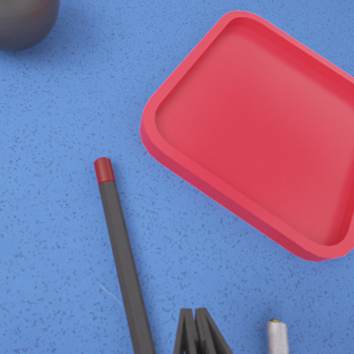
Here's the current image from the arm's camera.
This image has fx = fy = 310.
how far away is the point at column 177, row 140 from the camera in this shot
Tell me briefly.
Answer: Maybe 17.4 centimeters.
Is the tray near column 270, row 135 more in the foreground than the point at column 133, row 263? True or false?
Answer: false
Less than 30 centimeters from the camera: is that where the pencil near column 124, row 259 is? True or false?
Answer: true
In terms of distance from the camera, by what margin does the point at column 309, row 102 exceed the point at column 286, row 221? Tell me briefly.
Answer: Estimated 4.7 centimeters.
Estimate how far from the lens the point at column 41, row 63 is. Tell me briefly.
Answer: 17.3 centimeters or so.
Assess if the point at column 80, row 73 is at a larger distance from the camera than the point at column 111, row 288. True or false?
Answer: true
